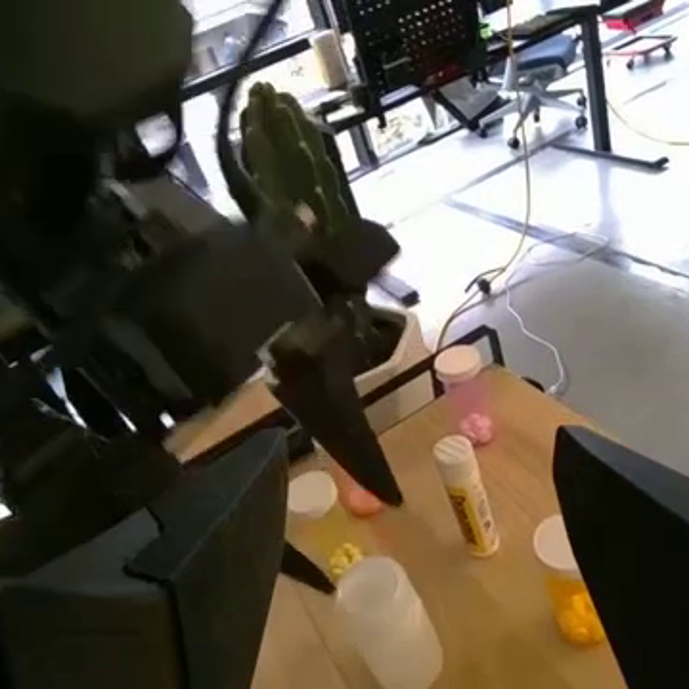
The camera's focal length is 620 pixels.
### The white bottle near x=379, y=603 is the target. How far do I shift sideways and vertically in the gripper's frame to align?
left by 0.8 centimeters, down by 13.1 centimeters

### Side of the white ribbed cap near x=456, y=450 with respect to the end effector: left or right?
right

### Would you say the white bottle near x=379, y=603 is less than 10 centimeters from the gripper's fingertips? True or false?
false

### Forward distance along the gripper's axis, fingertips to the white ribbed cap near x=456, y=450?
approximately 15.4 centimeters

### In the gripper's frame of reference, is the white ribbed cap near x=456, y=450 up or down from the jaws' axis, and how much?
down by 9.1 centimeters

